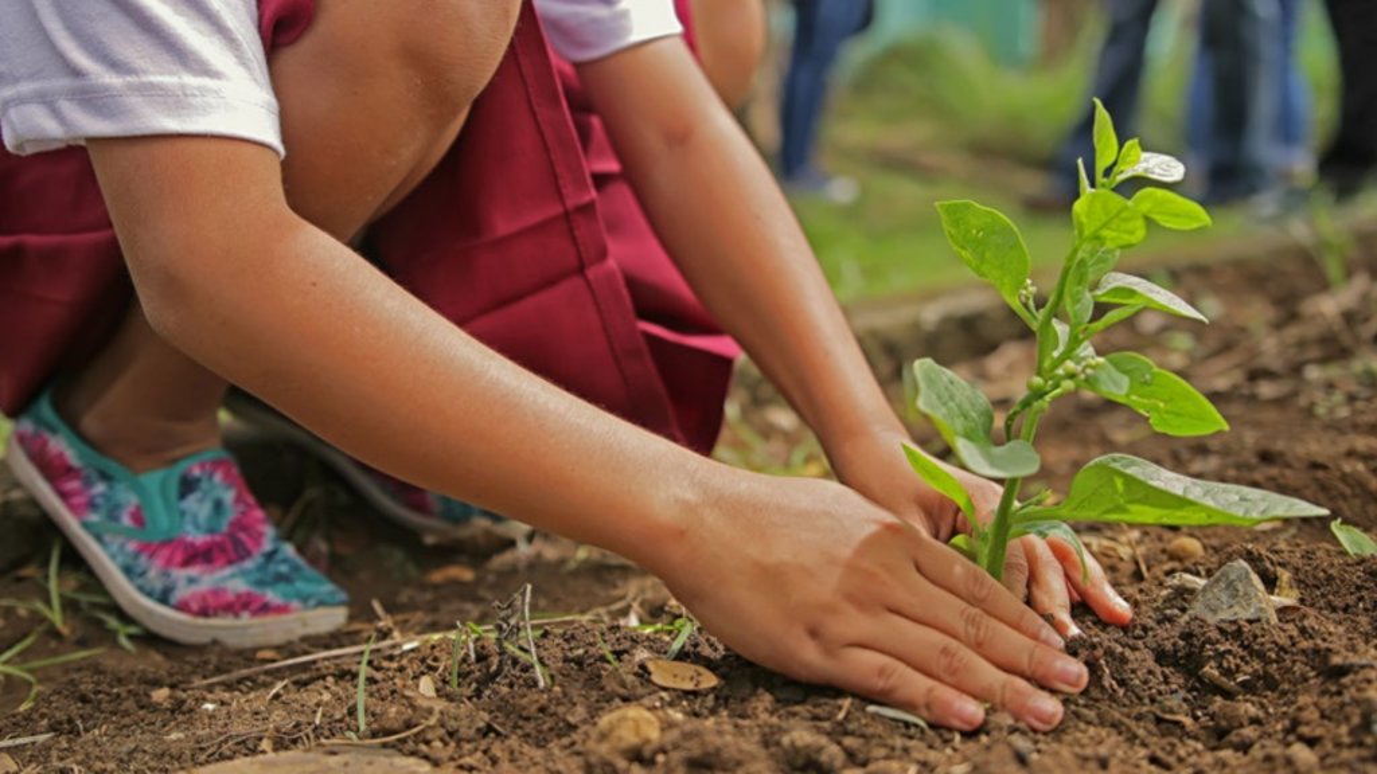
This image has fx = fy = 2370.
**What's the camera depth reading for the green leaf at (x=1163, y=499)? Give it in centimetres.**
~86.3 cm

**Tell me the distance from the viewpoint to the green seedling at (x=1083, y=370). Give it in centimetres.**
~87.3 cm

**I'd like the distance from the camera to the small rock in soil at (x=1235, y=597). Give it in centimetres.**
~94.1 cm

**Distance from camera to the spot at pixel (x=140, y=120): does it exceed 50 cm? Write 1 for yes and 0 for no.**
1

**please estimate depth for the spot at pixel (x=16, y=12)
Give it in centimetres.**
~92.1 cm

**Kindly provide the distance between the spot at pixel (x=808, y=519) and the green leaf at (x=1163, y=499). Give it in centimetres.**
~13.1 cm

